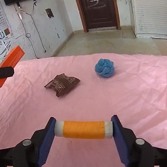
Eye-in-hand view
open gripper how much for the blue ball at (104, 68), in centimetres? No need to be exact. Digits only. 3
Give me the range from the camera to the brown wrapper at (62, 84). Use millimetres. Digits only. 204
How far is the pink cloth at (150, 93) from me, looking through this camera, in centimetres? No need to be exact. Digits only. 16
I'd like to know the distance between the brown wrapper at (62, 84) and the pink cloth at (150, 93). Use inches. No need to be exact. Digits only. 6
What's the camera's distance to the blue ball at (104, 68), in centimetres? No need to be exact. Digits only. 20
